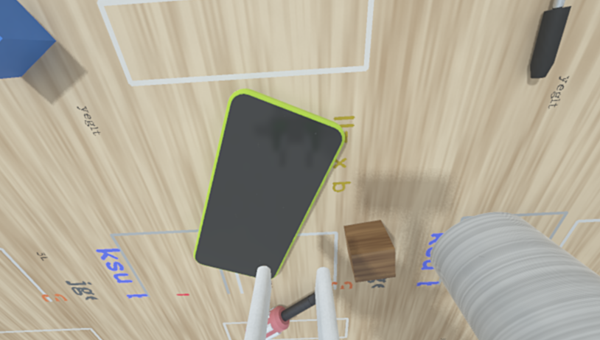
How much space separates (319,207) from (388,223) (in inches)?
2.33

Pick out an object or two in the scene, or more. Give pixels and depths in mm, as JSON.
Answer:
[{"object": "mug", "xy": [522, 286], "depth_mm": 132}, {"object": "screwdriver", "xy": [284, 316], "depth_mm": 217}, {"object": "plug", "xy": [549, 37], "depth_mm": 115}, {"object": "block", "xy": [12, 38], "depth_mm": 103}, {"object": "phone", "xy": [263, 182], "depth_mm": 154}, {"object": "cube", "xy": [370, 251], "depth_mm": 156}]

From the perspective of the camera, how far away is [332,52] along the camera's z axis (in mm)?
125

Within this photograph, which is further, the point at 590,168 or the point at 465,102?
the point at 590,168

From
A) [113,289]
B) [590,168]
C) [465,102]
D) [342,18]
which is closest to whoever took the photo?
[342,18]

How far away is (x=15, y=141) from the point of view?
0.148 meters

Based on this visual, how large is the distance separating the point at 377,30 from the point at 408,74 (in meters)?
0.031

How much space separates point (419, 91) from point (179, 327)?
1.075 feet

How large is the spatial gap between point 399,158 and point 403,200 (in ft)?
0.119

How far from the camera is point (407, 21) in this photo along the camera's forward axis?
0.118 meters

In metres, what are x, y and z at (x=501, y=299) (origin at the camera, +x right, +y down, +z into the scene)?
(0.122, 0.078, 0.135)

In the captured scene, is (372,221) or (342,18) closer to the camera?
(342,18)

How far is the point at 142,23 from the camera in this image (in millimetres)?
118

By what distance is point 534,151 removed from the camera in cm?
15.4

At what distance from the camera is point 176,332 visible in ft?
0.838

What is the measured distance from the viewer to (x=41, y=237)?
7.36 inches

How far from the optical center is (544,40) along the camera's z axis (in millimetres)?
117

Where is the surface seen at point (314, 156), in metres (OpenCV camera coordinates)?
(0.009, -0.009, 0.145)
